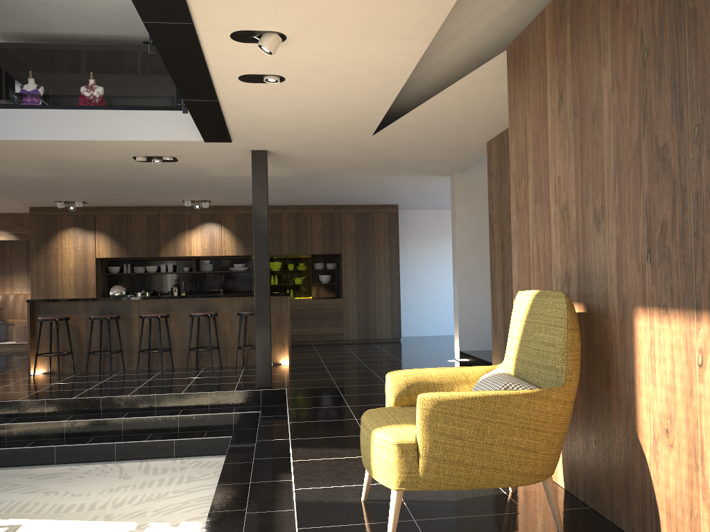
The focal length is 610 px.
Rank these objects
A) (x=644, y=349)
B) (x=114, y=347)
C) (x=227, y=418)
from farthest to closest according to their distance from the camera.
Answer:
(x=114, y=347)
(x=227, y=418)
(x=644, y=349)

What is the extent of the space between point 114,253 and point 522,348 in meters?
9.96

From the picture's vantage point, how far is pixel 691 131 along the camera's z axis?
2.27 m

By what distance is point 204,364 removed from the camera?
8812 mm

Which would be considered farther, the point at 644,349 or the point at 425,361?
the point at 425,361

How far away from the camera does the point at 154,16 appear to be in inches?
136

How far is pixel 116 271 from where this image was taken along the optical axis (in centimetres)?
1197

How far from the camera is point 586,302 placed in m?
3.08

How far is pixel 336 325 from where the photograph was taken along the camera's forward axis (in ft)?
39.2

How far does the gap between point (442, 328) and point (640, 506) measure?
1048 cm

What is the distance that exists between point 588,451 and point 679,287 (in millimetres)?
1119

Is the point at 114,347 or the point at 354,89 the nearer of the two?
the point at 354,89

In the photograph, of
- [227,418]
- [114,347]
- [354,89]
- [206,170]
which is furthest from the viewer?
[114,347]

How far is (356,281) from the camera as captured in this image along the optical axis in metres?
12.0

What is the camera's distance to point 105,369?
8.65m

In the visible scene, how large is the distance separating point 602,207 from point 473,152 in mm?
4641

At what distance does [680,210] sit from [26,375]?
852 centimetres

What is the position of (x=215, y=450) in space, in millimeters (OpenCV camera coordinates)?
(-1403, 1771, 6174)

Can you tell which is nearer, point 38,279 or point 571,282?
point 571,282

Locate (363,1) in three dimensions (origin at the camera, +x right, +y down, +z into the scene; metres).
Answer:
(0.05, -1.49, 3.35)

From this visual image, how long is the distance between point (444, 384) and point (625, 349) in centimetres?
95

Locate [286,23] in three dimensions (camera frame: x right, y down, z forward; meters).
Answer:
(-0.40, -1.48, 3.61)

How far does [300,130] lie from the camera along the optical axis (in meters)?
6.14
